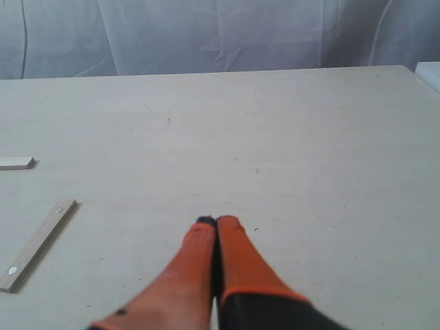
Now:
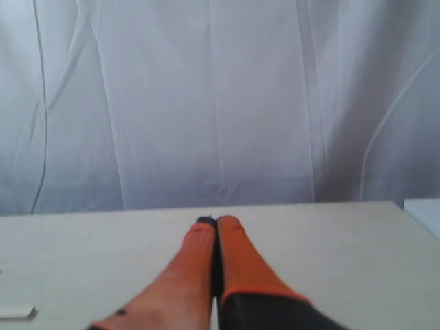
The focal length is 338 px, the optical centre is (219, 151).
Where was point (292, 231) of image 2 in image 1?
[295, 95]
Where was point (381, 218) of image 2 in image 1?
[390, 81]
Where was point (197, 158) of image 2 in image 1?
[194, 19]
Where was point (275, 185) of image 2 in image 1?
[279, 50]
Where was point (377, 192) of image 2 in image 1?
[389, 58]
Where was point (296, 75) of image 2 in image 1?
out of view
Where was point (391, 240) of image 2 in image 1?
[398, 102]
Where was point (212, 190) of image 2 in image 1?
[211, 56]
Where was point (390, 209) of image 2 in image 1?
[401, 73]
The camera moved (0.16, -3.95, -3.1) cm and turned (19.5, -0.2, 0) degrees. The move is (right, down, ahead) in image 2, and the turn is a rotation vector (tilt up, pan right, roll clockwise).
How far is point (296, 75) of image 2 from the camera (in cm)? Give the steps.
Match in image 1: out of view, so can't triangulate
Estimated depth ≈ 74.0 cm
